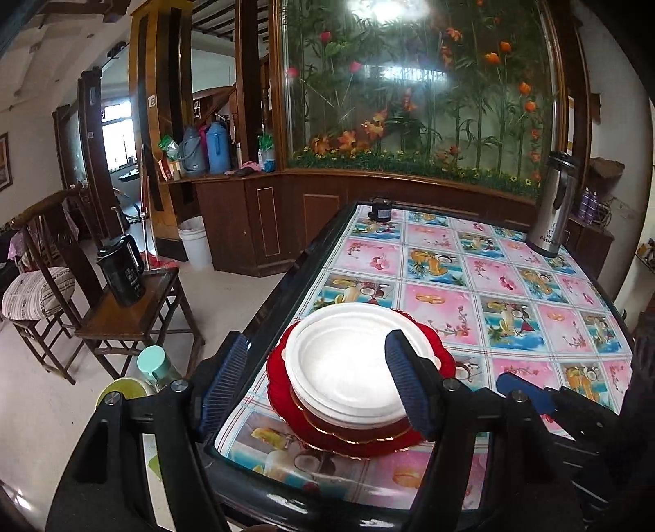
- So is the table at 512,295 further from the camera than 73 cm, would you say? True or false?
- false
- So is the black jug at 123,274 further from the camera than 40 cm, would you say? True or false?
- true
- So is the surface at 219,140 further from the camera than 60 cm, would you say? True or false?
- true
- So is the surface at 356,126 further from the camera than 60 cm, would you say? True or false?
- true
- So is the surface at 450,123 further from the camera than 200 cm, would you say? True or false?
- false
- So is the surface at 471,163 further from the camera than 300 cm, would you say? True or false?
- false
